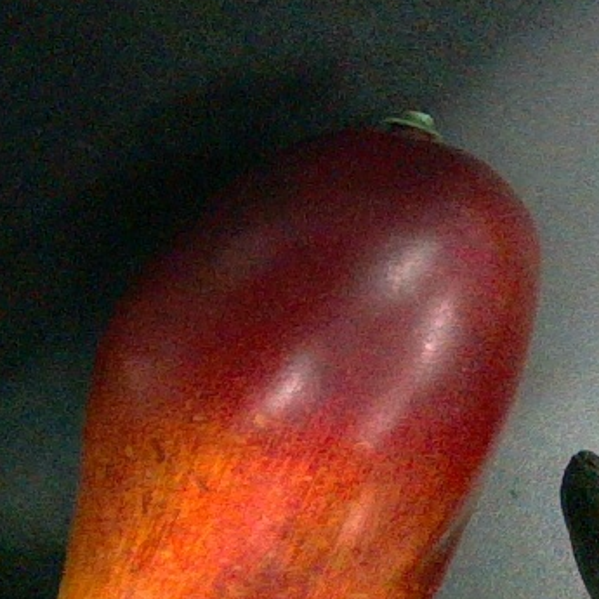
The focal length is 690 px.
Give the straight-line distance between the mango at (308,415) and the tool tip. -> approx. 0.016 meters
